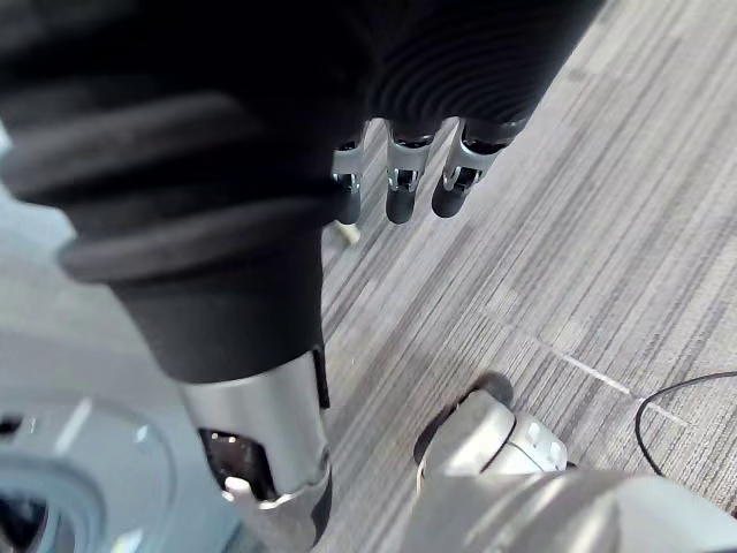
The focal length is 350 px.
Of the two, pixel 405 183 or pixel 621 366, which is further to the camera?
pixel 621 366

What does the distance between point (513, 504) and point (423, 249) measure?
49.7 cm

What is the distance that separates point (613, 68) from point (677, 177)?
25.3 centimetres

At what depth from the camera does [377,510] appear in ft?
1.82

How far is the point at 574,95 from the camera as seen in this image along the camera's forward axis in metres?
0.65

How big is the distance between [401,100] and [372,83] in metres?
0.01

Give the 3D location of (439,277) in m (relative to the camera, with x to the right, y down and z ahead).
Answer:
(0.147, -0.022, 0.639)

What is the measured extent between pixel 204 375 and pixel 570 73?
2.841 feet

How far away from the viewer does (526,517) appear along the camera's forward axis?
0.674ft

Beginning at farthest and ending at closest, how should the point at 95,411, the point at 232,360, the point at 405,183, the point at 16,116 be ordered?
the point at 95,411 > the point at 405,183 > the point at 232,360 > the point at 16,116

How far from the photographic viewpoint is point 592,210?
0.58m

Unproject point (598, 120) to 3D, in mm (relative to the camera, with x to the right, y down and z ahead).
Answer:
(430, -302, 625)

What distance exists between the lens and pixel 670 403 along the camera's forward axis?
18.28 inches

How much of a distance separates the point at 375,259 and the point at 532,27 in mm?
641

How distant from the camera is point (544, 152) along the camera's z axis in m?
0.64

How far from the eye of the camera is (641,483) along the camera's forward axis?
0.643 feet

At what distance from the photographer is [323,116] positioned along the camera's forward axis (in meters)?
0.05

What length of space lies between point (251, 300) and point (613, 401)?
1.938 feet

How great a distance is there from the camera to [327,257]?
0.75 meters

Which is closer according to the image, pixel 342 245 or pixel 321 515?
pixel 321 515

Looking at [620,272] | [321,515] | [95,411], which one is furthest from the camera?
[620,272]

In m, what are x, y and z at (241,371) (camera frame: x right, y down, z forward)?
(-0.022, 0.015, 0.065)

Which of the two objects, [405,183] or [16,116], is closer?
[16,116]
